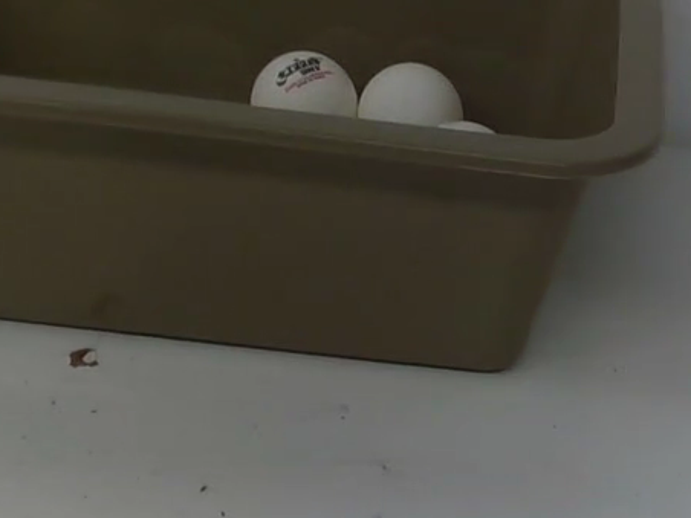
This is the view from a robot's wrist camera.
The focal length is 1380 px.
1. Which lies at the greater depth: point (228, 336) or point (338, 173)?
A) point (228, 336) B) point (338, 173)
A) point (228, 336)
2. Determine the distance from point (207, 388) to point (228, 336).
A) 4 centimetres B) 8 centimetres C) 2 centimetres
C) 2 centimetres
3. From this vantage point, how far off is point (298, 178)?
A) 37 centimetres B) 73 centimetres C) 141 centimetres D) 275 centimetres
A) 37 centimetres
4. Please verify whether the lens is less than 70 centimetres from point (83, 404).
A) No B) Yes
B) Yes
